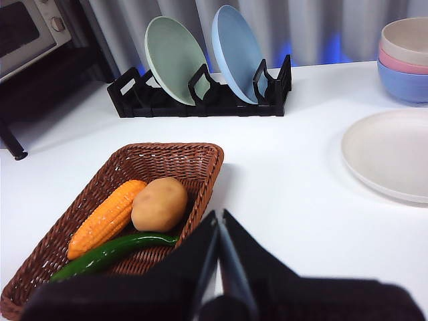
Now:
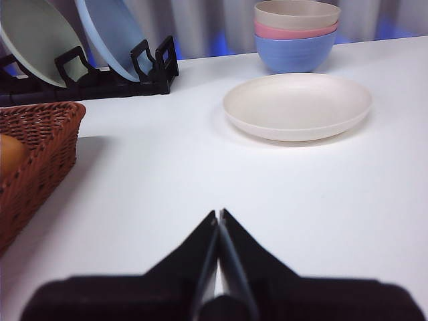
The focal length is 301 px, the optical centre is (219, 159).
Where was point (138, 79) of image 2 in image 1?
[256, 102]
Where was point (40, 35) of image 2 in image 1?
[175, 58]
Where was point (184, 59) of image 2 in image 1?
[296, 66]
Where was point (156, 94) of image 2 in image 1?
[272, 115]
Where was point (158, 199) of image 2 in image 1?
[282, 243]
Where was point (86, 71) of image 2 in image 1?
[209, 86]
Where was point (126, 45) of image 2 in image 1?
[246, 65]
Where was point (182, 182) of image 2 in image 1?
[302, 229]
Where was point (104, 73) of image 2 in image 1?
[223, 88]
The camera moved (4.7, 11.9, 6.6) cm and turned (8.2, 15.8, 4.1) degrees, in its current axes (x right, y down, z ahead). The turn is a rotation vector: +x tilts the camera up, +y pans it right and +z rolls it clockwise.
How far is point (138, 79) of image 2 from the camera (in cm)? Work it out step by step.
Match in image 1: (256, 102)
Lens distortion: small
Corrected for the turn = (256, 102) rotated by (-8.2, -15.8, -4.1) degrees = (170, 146)
Disparity in y = 146 − 79 = 67 px
Pixels from centre = 146 − 159 = -13 px
Depth = (focal length × move down − pixels from centre × move ahead) / disparity = (301 × 11.9 − (-13) × 6.6) / 67 = (3581.9 − (-85.8)) / 67 = 3667.7 / 67 = 54.7 cm
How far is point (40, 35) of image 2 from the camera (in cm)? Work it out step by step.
Match in image 1: (175, 58)
Lens distortion: small
Corrected for the turn = (175, 58) rotated by (-8.2, -15.8, -4.1) degrees = (82, 104)
Disparity in y = 104 − 35 = 69 px
Pixels from centre = 104 − 159 = -55 px
Depth = (focal length × move down − pixels from centre × move ahead) / disparity = (301 × 11.9 − (-55) × 6.6) / 69 = (3581.9 − (-363)) / 69 = 3944.9 / 69 = 57.2 cm
